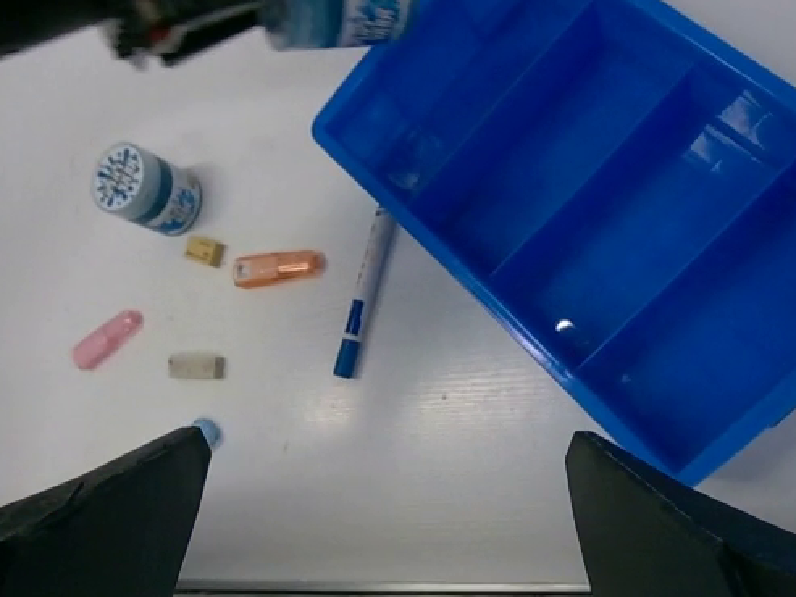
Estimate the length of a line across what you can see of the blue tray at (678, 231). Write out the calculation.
Physical size ≈ 19.4 cm
Edge pixels: (496, 315), (749, 62)
Apparent size = √((749 - 496)² + (315 - 62)²) = 358 px
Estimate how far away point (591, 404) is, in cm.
35.8
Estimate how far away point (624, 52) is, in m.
0.436
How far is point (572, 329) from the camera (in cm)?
44.4
